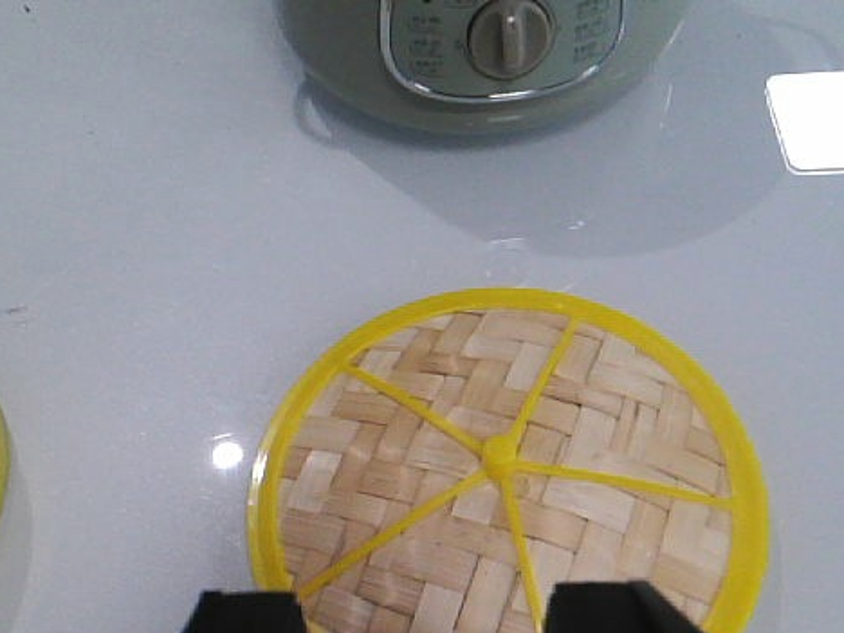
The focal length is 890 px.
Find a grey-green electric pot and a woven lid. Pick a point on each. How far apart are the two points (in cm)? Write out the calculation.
Grey-green electric pot: pixel (424, 64), depth ≈ 45.1 cm
Woven lid: pixel (493, 446), depth ≈ 37.0 cm
Offset across the image ≈ 19.2 cm
Depth offset = 45.1 − 37.0 = 8.1 cm
Total distance = √(offset across the image² + depth offset²) = √(19.2² + 8.1²) = 20.8 cm
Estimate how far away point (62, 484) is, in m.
0.42
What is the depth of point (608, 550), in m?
0.35
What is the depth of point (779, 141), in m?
0.51
